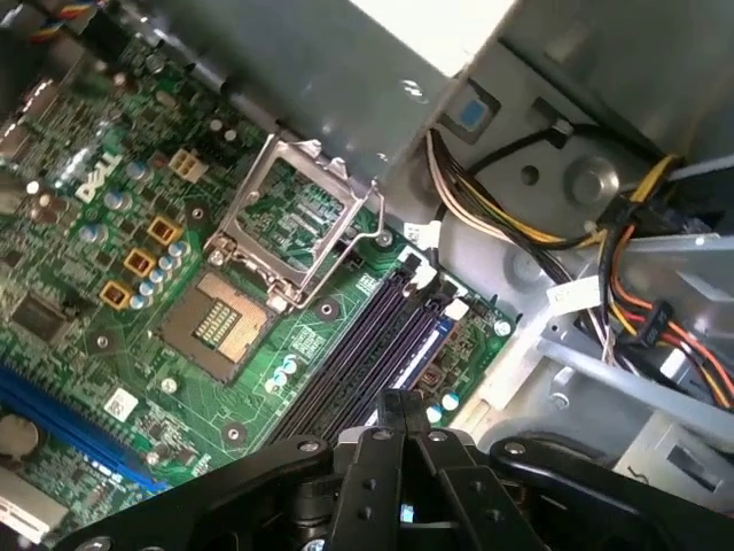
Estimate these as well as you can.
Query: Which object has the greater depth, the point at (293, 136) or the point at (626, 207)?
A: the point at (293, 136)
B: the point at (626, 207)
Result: A: the point at (293, 136)
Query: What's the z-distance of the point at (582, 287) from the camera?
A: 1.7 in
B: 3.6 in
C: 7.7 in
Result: C: 7.7 in
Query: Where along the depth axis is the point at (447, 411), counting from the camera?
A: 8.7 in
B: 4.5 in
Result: A: 8.7 in
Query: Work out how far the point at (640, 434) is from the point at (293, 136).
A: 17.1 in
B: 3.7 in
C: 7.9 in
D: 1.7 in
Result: C: 7.9 in
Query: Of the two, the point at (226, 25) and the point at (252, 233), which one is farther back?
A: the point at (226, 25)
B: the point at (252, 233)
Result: B: the point at (252, 233)
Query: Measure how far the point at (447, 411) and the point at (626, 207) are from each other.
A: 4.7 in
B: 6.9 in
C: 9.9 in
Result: A: 4.7 in
